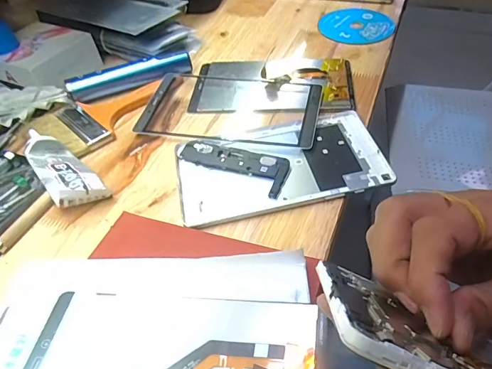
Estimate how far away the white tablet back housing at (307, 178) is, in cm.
41.8
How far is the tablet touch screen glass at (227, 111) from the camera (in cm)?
47.6
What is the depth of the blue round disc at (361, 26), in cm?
61.7
